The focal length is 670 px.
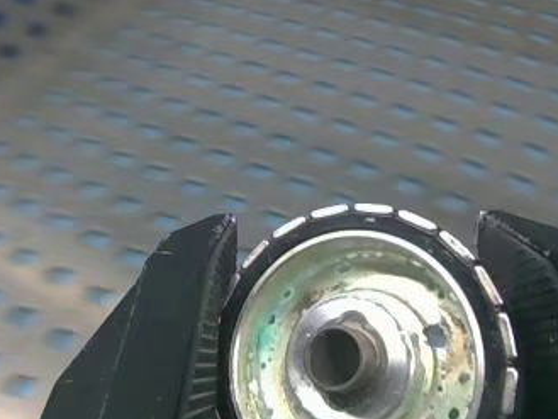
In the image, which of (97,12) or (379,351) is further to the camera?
(97,12)

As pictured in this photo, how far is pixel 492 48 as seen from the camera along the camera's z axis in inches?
10.04

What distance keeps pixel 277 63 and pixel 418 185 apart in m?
0.081

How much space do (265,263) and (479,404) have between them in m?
0.029

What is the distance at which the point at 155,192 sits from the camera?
0.221m

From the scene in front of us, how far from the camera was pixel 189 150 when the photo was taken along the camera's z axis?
0.767 feet

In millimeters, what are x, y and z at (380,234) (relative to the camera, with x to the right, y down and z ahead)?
(12, 3, 82)

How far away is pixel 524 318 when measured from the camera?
80mm

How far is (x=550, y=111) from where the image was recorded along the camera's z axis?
231 mm

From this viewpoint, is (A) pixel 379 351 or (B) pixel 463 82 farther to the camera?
(B) pixel 463 82

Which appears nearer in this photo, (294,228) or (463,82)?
(294,228)

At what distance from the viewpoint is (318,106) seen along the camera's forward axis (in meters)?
0.243

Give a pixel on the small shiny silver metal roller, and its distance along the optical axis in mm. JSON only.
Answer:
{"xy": [353, 365], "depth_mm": 75}

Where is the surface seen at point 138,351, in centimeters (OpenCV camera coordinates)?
(-1.4, 1.4, 6.7)

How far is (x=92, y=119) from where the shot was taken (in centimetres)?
24.7

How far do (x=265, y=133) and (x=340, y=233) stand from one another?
15.6 cm

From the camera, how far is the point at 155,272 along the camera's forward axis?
8.0cm

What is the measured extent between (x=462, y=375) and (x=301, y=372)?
18 millimetres
